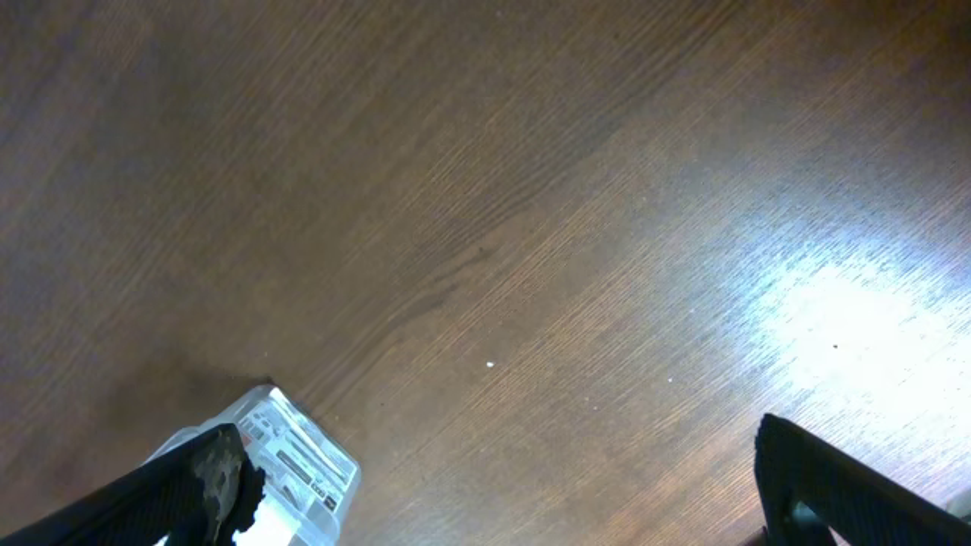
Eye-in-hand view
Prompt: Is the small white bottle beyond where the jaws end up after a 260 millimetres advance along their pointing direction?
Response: no

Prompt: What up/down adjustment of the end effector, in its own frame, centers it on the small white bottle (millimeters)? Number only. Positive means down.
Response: 210

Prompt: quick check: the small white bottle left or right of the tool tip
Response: left

